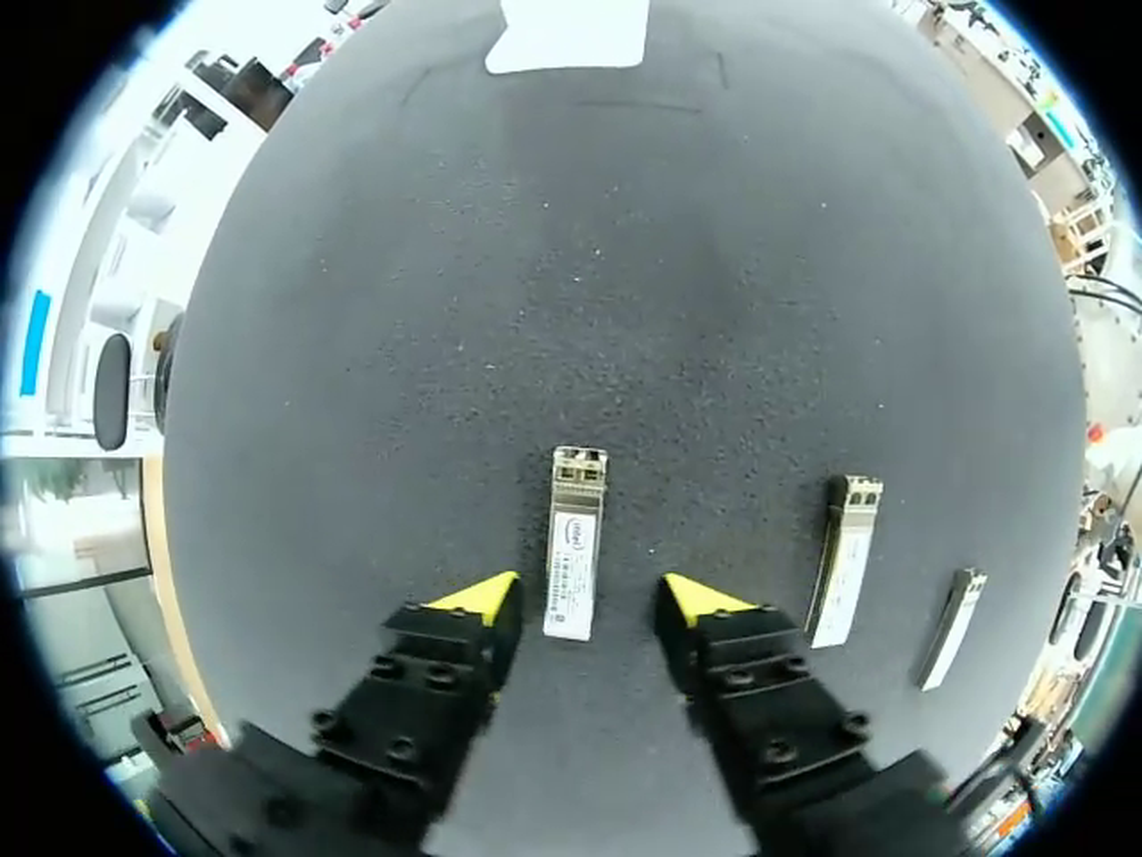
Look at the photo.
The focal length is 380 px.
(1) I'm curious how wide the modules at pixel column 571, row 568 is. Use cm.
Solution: 1.4 cm
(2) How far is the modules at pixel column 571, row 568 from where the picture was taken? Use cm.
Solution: 10.1 cm
